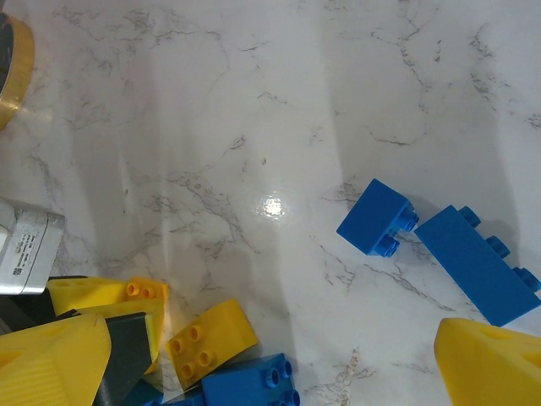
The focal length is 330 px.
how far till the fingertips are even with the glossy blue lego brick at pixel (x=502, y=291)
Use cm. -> approximately 3.3 cm
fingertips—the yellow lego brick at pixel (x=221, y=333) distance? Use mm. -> approximately 121 mm
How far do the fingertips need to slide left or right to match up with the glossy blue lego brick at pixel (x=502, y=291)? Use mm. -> right: 89 mm
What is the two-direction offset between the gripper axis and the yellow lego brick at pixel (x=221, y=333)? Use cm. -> left: 3.2 cm, down: 8.4 cm
